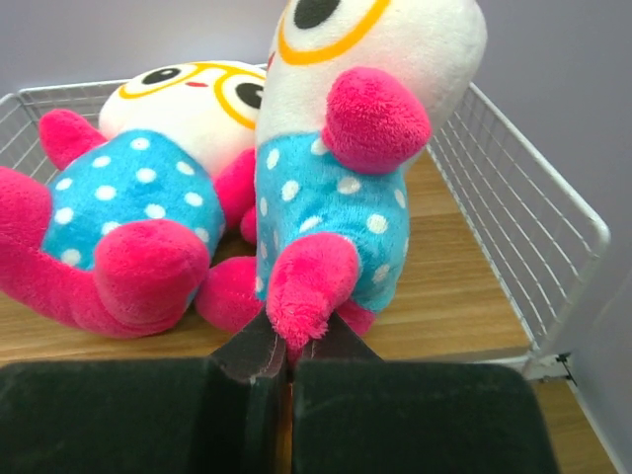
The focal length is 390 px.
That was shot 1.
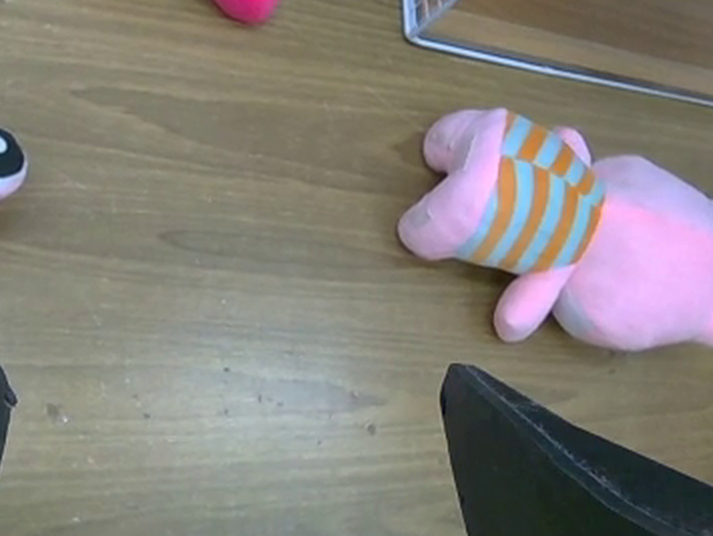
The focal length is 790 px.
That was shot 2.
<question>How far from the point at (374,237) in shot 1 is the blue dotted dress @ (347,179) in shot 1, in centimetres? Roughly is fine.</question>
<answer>2cm.</answer>
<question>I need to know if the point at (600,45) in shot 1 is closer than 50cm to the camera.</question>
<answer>Yes.</answer>
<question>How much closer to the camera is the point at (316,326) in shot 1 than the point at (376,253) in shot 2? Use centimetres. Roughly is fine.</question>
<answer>36cm.</answer>
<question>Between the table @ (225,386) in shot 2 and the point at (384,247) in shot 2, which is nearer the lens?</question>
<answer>The table @ (225,386) in shot 2.</answer>
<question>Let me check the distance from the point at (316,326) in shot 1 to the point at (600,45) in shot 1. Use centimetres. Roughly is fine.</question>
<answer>36cm.</answer>
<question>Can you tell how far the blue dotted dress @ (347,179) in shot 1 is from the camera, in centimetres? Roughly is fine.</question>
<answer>12cm.</answer>
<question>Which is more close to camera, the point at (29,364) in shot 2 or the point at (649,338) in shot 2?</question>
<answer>The point at (29,364) in shot 2.</answer>
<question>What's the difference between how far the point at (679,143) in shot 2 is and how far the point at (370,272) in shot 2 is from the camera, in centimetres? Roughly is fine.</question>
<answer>15cm.</answer>
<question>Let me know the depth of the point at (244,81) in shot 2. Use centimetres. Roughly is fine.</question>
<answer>44cm.</answer>
